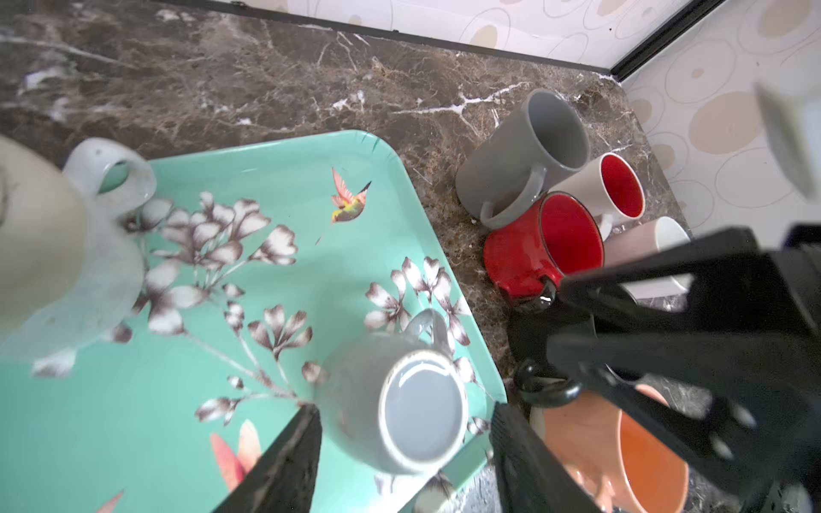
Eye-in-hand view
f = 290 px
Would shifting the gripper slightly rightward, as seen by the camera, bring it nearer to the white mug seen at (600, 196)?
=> yes
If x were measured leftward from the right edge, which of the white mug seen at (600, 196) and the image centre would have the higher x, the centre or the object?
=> the centre
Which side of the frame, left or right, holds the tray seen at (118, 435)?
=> left
